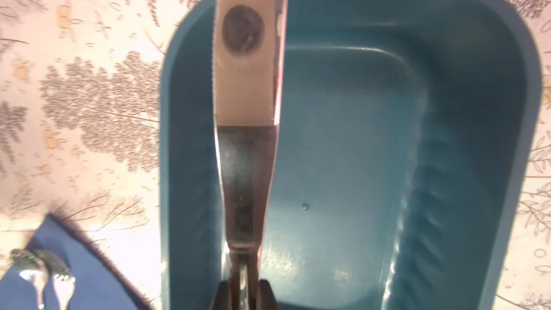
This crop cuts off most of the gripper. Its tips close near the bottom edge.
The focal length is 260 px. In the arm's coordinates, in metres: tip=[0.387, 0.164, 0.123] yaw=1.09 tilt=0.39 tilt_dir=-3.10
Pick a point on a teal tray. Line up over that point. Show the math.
Teal tray: pixel (523, 87)
Going straight down, the gripper lands at: (269, 203)
Offset right in the picture ≈ 0.106 m
Offset up in the picture ≈ 0.073 m
Picture right, in the arm's axes = (cos(yaw), sin(yaw)) = (cos(1.09), sin(1.09)) = (0.462, 0.887)
Picture up, in the arm's axes = (-sin(yaw), cos(yaw)) = (-0.887, 0.462)
Move = offset right × picture right + offset up × picture up = 0.106 × (0.462, 0.887) + 0.073 × (-0.887, 0.462) = (-0.016, 0.128) m
New position = tip + move = (0.387, 0.164) + (-0.016, 0.128) = (0.371, 0.292) m
Length of the move = √((-0.016)² + 0.128²) = 0.129 m
Lined up before the move (within 0.02 m)? 0.129 ≥ 0.02, so no
